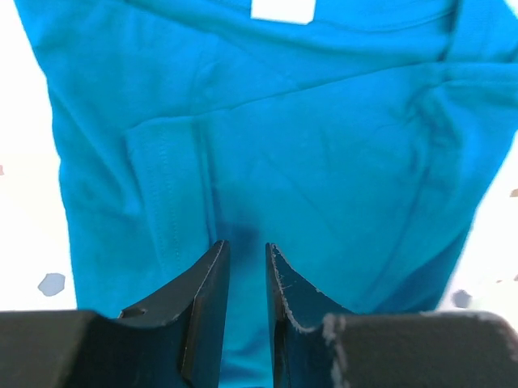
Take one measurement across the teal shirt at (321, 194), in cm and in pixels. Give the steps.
True size ≈ 21.6 cm
Edges: (61, 194), (484, 194)
Size in pixels = 484 − 61 = 423 px
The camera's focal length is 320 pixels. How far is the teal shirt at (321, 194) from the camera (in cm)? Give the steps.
Depth = focal length × true size ÷ size in pixels = 320 × 21.6 ÷ 423 = 16.3 cm
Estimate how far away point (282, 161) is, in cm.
16.0
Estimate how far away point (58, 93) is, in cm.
13.9
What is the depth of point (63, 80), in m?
0.138
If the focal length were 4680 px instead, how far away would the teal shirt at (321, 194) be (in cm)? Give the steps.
Depth = focal length × true size ÷ size in pixels = 4680 × 21.6 ÷ 423 = 239.0 cm
